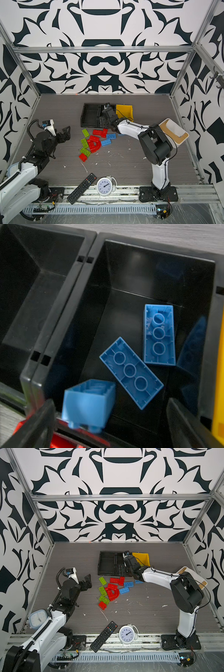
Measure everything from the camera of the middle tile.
<question>In image space from the wrist cam, does the gripper go up or down toward the outer black bin at (39, 226)? Use a full sentence.</question>
<answer>To point right at the outer black bin at (39, 226), the image-frame shift for the gripper is up.</answer>
<question>My fingers vs the blurred blue brick at (89, 403): how far apart, left to right? Use a full sentence.</question>
<answer>Lining my fingers up with the blurred blue brick at (89, 403) takes a sideways move of 1.7 cm left.</answer>
<question>From the tips of the fingers, how far forward along the approach axis is the blurred blue brick at (89, 403)? Use a full sentence.</question>
<answer>Depth-wise, along the approach, the blurred blue brick at (89, 403) lies in front of the fingers by 0.9 cm.</answer>
<question>How far into the scene is the outer black bin at (39, 226), counting from the camera? Use a full sentence.</question>
<answer>The outer black bin at (39, 226) is at a depth of 16.0 cm.</answer>
<question>By how much, and which way, is the outer black bin at (39, 226) off to the side of the gripper? Use a full sentence.</question>
<answer>The lateral move that lines the hand up with the outer black bin at (39, 226) is 7.9 cm left.</answer>
